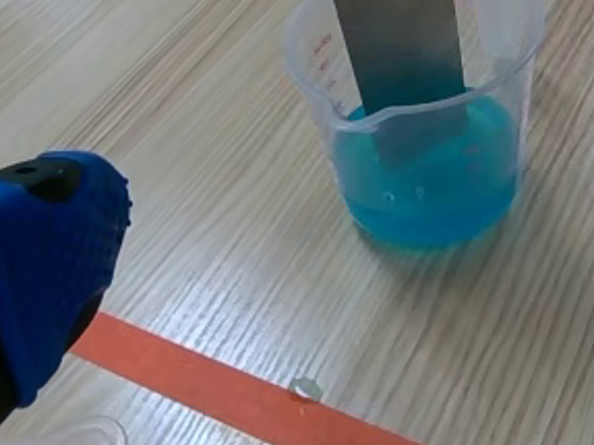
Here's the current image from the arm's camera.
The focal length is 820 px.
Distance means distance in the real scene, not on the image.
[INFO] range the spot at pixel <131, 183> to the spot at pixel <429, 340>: 7 inches.
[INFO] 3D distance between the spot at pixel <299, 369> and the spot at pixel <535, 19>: 6 inches.
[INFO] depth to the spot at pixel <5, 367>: 4 inches.
